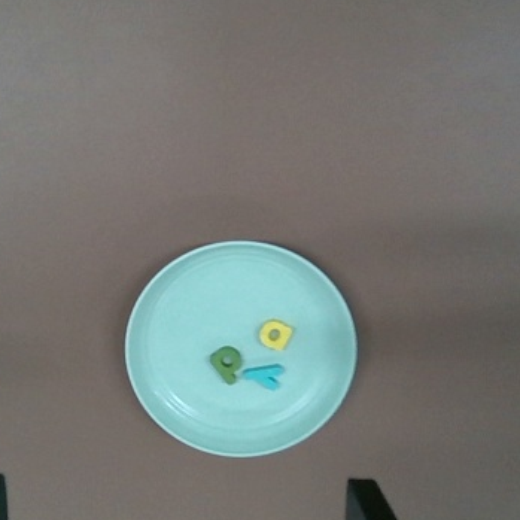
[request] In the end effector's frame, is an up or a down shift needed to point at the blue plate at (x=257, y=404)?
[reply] down
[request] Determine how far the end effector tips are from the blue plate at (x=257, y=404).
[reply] 14.8 inches
